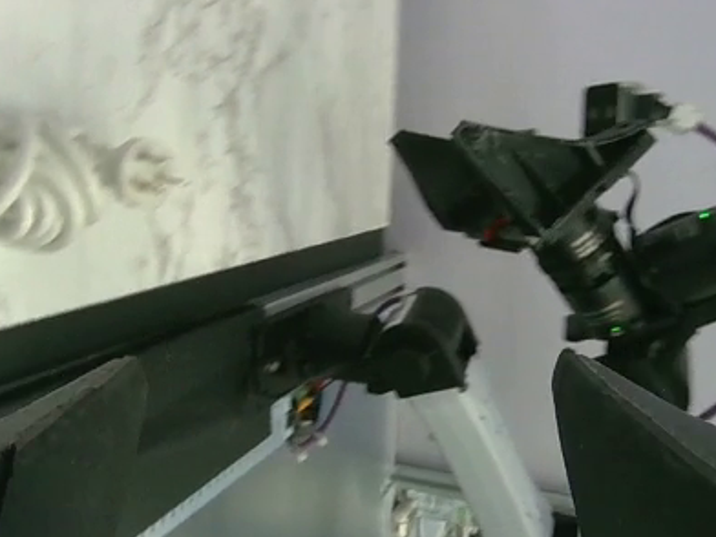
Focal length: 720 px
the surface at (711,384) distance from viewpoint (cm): 80.6
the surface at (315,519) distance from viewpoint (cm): 71.1
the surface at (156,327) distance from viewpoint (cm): 44.9
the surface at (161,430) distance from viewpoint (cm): 45.1
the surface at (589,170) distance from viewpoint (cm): 43.4
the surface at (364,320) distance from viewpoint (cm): 60.6
